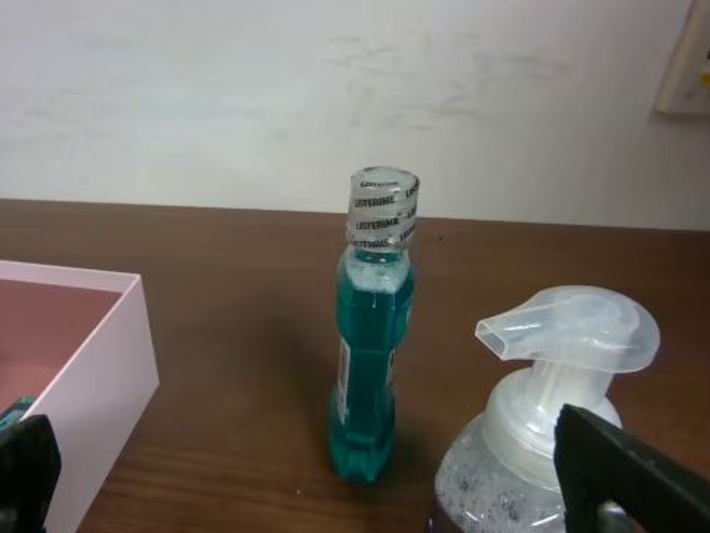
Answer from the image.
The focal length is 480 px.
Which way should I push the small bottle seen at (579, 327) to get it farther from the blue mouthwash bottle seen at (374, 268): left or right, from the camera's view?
right
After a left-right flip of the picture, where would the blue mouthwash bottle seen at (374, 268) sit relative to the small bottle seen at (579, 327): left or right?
right
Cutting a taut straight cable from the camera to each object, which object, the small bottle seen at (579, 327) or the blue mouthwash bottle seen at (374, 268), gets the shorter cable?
the small bottle
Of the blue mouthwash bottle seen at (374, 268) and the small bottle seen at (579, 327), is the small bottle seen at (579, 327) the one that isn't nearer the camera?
no
